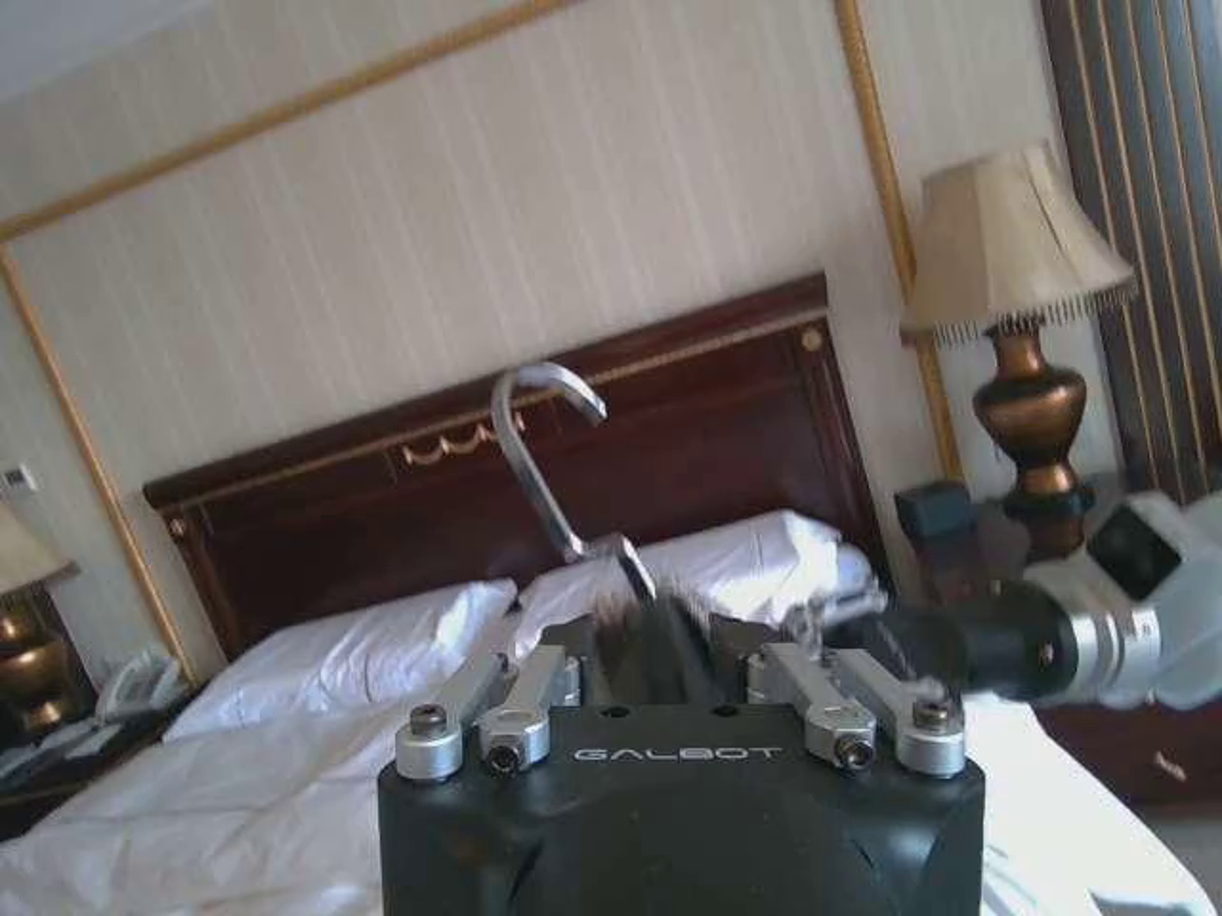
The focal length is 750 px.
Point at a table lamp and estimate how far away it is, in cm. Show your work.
Pixel: (35, 678)
Edges: (38, 541), (38, 735)
Span in pixels = 735 - 541 = 194 px
True span ≈ 56.6 cm
Depth = focal length × true span / span in pixels = 750 × 56.6 / 194 = 218.8 cm
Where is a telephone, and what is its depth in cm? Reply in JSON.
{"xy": [146, 686], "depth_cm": 212.6}
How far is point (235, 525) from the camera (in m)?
2.145
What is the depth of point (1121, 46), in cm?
156.6
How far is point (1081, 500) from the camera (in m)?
1.553
